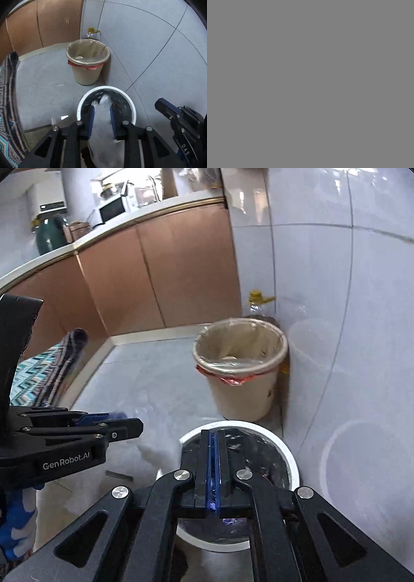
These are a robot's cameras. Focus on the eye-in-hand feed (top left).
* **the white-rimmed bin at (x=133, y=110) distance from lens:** 12.4 inches
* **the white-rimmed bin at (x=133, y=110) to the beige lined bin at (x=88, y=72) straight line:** 12.8 inches
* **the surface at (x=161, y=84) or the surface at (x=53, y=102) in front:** the surface at (x=161, y=84)
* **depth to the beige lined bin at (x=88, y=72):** 18.0 inches
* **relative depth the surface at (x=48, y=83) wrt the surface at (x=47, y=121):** 5.5 inches
